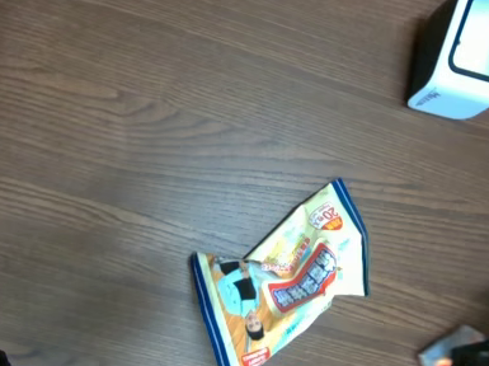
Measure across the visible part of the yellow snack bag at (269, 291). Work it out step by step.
Physical span ≈ 19.6 cm
Opposite edges: (206, 325), (367, 240)
Span in pixels = √((367 - 206)² + (325 - 240)²) = 182 px
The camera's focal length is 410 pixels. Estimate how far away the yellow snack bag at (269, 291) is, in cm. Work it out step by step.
Distance from the camera = focal length · physical span / span in pixels = 410 · 19.6 / 182 = 44.2 cm
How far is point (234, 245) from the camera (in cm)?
46.1
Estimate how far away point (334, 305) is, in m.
0.479
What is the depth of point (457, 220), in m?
0.510
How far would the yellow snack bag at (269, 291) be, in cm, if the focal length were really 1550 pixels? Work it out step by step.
Distance from the camera = focal length · physical span / span in pixels = 1550 · 19.6 / 182 = 166.9 cm
